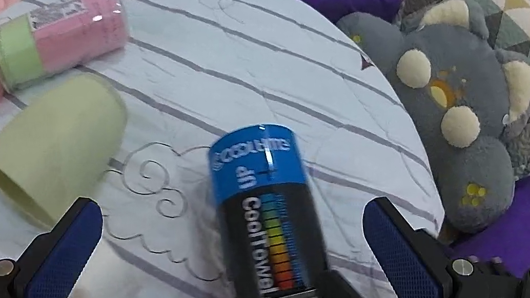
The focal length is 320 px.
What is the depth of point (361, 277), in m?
0.20
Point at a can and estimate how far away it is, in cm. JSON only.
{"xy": [267, 215], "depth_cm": 16.7}
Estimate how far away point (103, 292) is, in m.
0.17
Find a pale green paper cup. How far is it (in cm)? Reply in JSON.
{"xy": [51, 157], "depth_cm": 16.8}
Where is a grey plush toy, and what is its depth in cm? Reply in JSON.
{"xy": [469, 97], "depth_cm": 55.8}
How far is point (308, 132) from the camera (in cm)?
27.8
